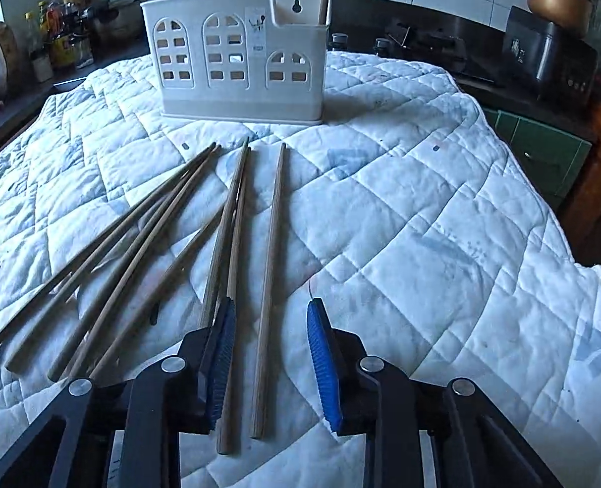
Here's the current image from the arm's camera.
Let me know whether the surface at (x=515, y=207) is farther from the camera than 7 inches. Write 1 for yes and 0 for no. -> 1
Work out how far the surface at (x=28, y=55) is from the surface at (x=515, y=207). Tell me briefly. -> Close to 48.1 inches.
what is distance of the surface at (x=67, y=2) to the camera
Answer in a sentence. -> That's 20.3 inches.
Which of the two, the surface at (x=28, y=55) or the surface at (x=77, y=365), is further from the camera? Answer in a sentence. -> The surface at (x=28, y=55) is further.
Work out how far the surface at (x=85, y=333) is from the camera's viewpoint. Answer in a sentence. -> Its depth is about 5.8 inches.
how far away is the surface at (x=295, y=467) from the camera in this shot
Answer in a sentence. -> The depth is 4.6 inches.
